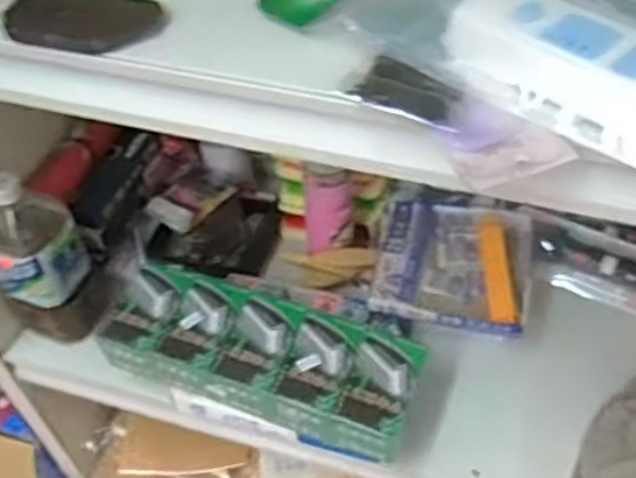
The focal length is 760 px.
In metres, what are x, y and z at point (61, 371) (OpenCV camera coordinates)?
(-0.307, 0.158, 0.915)

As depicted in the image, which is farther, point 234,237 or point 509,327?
point 234,237

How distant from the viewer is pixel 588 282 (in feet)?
2.952

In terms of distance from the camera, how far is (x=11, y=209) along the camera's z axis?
2.494 feet

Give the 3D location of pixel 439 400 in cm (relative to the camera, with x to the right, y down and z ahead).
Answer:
(12.7, 16.9, 78.7)

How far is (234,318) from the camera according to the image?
773 millimetres

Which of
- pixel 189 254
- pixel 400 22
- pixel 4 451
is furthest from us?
pixel 4 451

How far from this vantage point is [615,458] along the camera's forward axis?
0.697 meters

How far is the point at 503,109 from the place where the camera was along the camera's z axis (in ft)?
1.316

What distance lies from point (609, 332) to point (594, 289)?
141 millimetres

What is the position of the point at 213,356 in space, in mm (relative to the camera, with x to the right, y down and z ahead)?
(-101, 114, 739)

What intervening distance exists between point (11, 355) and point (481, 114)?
0.695 meters

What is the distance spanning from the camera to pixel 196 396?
781mm

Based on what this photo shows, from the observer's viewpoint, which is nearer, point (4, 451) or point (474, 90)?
point (474, 90)

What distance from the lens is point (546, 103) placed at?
0.396m

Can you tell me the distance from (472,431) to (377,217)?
27.9cm

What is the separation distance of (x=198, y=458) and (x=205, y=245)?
322mm

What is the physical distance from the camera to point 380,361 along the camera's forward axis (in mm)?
729

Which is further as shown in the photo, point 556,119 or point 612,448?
point 612,448

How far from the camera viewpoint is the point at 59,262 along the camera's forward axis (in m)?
0.797

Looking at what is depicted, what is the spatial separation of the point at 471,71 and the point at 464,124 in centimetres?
3.8

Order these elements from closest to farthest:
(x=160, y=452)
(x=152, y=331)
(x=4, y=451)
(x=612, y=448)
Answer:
1. (x=612, y=448)
2. (x=152, y=331)
3. (x=160, y=452)
4. (x=4, y=451)

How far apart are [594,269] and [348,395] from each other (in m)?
0.358
